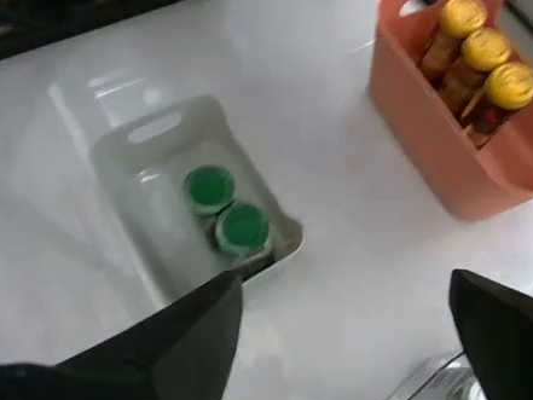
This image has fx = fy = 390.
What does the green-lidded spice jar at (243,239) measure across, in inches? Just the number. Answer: 1.7
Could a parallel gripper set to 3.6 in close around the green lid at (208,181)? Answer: Yep
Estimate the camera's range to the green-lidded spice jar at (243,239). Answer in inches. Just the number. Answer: 12.8
